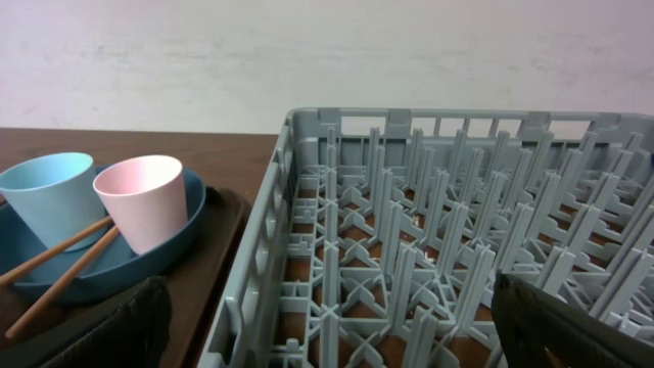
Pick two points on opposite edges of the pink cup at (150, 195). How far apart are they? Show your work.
Physical size ≈ 6.9 cm
Opposite edges: (113, 218), (182, 177)
Apparent size = √((182 - 113)² + (218 - 177)²) = 80 px
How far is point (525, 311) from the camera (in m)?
0.080
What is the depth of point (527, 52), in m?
0.519
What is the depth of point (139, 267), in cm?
27.5
